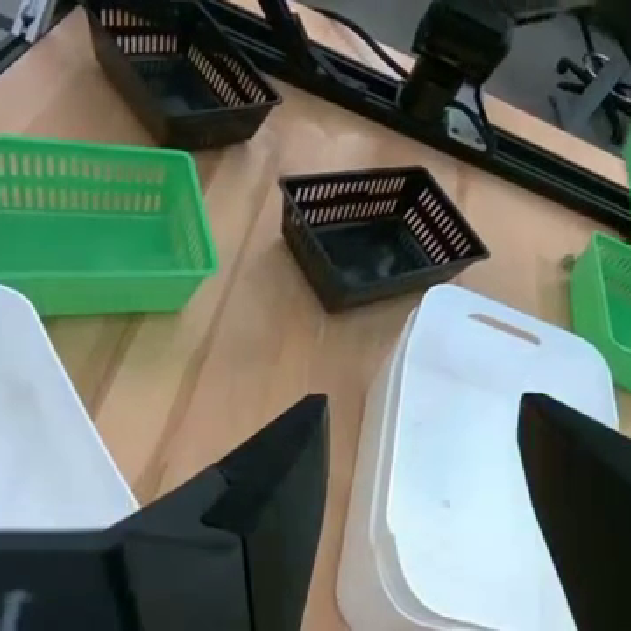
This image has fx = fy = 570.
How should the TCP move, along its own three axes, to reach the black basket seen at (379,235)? left: 0.1 cm / down: 5.3 cm / forward: 40.9 cm
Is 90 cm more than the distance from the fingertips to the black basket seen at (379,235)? yes
